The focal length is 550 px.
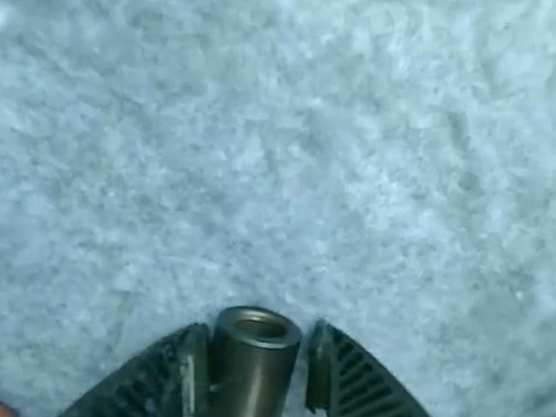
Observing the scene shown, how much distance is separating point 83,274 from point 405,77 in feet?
0.251

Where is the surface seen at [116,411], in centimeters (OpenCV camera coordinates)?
(-2.8, 3.5, 9.2)

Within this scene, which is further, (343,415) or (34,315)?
(34,315)

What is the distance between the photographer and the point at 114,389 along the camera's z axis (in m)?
0.096

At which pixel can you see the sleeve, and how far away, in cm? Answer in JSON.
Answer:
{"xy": [240, 415], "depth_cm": 10.7}

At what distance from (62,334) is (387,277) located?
0.234 ft

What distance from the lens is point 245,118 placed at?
108 millimetres

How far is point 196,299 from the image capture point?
116 mm

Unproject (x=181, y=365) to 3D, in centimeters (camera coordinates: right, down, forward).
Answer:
(-1.8, 3.0, 10.3)

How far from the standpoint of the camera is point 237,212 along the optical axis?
11.2cm

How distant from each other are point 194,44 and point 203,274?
4.6cm

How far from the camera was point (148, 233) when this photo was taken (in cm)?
11.2

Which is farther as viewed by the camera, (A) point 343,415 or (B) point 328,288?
(B) point 328,288

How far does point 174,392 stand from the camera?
99 millimetres

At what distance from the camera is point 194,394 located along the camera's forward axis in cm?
10.3

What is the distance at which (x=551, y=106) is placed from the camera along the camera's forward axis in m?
0.112

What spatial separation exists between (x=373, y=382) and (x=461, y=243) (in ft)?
0.118
